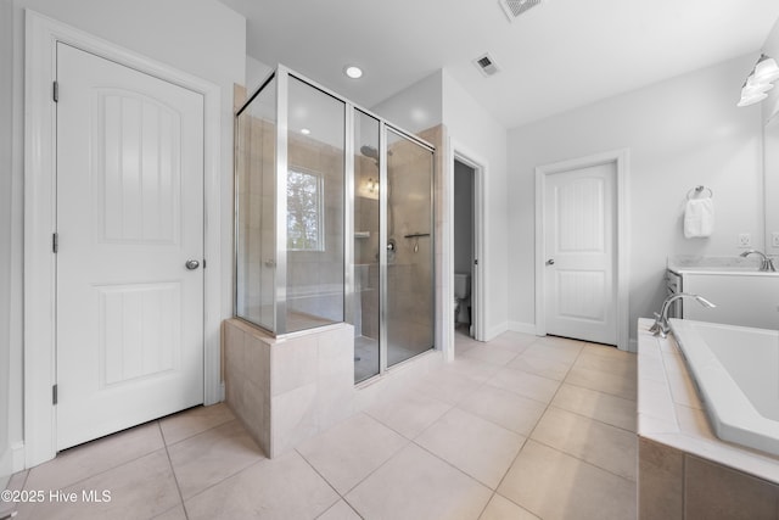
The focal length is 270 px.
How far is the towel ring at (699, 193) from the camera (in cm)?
236.9
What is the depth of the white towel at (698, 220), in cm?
229.5
